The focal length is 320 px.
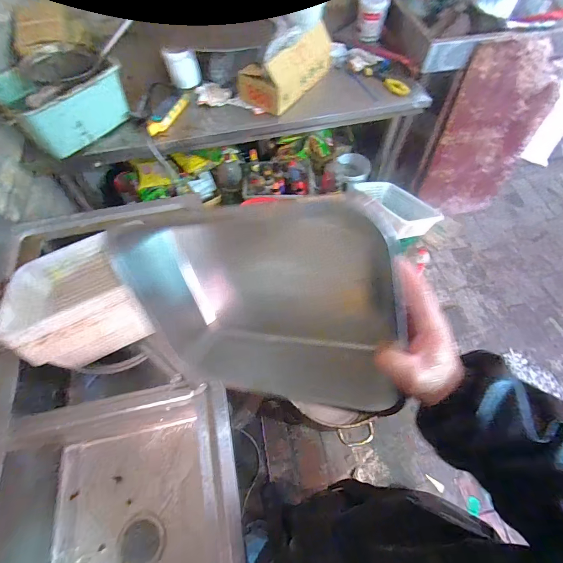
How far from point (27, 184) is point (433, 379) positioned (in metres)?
1.400

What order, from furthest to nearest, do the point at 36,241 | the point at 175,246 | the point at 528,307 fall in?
1. the point at 528,307
2. the point at 36,241
3. the point at 175,246

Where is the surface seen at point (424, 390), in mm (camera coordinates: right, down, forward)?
(145, 110, 323)

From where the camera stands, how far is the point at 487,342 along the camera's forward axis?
164.1 centimetres

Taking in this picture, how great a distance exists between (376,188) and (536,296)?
1016mm

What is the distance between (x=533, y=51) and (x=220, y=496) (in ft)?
6.092

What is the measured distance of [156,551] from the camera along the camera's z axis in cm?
76.9

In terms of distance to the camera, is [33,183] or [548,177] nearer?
[33,183]

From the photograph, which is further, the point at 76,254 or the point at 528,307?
the point at 528,307

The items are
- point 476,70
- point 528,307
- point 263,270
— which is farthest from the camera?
point 528,307

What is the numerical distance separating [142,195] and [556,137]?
2408mm

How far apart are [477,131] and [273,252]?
1364 mm

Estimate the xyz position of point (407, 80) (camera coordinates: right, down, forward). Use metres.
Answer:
(0.507, -0.806, 1.282)

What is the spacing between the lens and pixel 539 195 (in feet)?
6.977

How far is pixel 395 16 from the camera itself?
4.415 ft

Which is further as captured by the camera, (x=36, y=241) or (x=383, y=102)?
(x=383, y=102)

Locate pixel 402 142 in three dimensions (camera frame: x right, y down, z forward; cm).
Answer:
(62.0, -70.9, 163.2)

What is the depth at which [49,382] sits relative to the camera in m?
0.846

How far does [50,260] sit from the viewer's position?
89.1 centimetres

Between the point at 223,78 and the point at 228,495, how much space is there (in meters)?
1.452

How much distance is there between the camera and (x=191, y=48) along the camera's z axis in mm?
1221

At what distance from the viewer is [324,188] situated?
1.710 meters

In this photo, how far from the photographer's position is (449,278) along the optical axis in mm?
1791
